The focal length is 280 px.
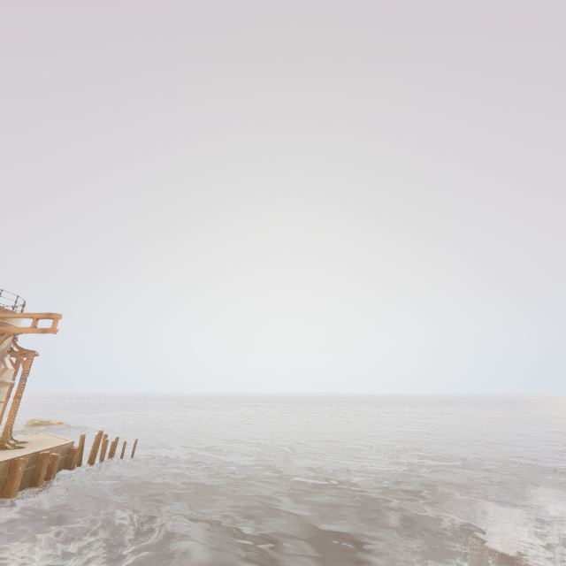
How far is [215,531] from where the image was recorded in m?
11.4

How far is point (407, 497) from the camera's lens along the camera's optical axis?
1512 centimetres

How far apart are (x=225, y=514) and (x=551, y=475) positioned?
2191 centimetres

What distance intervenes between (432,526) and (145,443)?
29.3 metres

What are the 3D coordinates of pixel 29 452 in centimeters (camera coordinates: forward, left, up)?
(1388, 1242, -830)

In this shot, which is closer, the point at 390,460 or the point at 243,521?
the point at 243,521

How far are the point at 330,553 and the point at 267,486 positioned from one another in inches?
308

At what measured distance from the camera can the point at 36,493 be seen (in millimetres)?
13797

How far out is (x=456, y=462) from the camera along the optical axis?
898 inches

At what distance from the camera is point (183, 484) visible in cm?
1722

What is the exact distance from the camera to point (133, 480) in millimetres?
17891

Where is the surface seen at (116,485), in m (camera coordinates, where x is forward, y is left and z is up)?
(16.88, 9.94, -12.10)

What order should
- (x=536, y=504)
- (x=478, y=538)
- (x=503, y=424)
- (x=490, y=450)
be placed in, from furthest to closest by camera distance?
(x=503, y=424) → (x=490, y=450) → (x=536, y=504) → (x=478, y=538)

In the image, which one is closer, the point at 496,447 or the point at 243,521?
the point at 243,521

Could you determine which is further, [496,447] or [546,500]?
[496,447]

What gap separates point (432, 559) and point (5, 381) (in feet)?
68.8

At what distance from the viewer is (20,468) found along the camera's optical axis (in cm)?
1280

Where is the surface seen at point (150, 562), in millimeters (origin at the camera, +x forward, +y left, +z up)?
(9344, 4365, -9212)

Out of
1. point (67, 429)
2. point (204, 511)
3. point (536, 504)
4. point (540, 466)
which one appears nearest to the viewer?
point (204, 511)

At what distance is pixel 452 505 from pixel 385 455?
476 inches

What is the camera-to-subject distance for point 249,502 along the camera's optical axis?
14.4m

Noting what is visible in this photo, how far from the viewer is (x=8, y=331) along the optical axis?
14.4 m

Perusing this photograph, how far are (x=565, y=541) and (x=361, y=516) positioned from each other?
23.5 feet
